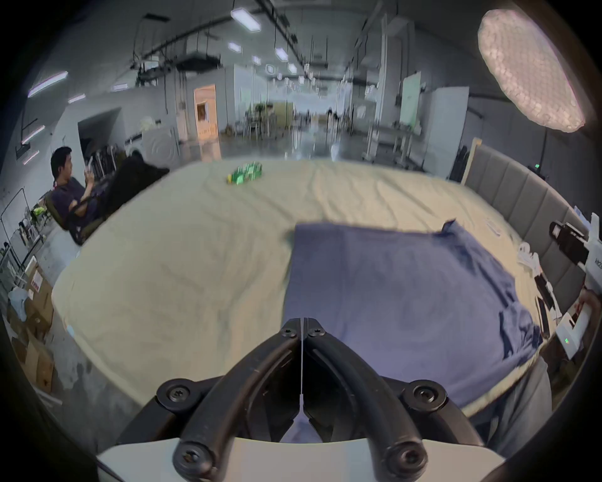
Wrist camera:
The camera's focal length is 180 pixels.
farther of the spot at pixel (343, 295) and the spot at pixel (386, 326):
spot at pixel (343, 295)
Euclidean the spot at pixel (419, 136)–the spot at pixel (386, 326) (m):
4.281
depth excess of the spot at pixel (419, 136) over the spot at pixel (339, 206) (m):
2.331
